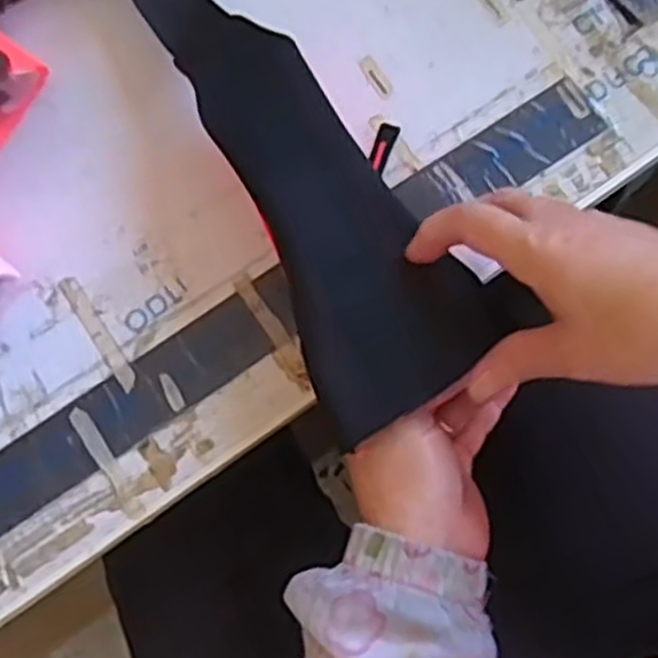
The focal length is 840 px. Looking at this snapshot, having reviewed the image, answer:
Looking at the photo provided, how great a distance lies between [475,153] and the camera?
1.510 feet

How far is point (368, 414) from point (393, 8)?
0.808ft

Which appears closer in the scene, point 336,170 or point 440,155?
point 336,170

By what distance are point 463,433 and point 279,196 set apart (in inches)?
6.26

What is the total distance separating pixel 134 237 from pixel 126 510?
0.481 ft

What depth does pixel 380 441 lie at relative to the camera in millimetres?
390

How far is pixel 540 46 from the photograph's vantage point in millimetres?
467

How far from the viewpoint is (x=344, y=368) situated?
396mm

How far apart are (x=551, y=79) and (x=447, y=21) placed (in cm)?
7.2

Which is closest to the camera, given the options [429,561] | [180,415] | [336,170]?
[429,561]

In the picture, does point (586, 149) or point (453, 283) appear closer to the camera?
point (453, 283)

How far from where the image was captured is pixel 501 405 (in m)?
0.457

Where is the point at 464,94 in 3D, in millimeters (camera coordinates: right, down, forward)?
(78, -134, 469)

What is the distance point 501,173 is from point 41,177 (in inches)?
10.32

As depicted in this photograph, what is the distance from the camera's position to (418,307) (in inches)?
15.83

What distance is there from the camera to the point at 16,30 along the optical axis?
502 millimetres

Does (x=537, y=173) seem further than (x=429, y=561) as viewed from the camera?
Yes

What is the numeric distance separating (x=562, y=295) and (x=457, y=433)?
134mm

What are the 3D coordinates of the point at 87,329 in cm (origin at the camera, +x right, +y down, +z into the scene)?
(-13.1, -0.1, 47.2)

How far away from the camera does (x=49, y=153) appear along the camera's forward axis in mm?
492

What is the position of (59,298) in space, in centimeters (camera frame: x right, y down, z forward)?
(-14.8, -1.8, 47.7)

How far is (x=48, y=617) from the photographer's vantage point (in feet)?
3.808

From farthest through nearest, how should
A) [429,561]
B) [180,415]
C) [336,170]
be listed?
[180,415]
[336,170]
[429,561]
